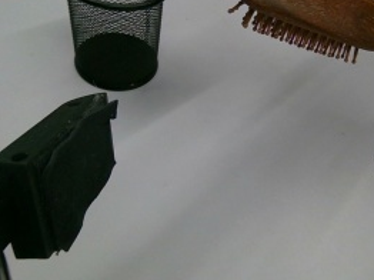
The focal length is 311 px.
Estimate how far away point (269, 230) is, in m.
0.25
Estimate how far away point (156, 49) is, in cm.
30.5
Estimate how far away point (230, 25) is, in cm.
42.2
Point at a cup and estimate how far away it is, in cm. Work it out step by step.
Position in the image: (113, 16)
Endpoints: (71, 27), (162, 8)
Size in pixels = sqrt((162 - 71)**2 + (27 - 8)**2) = 93 px
True size ~ 7.8 cm
Distance = focal length * true size / size in pixels = 311 * 7.8 / 93 = 26.1 cm
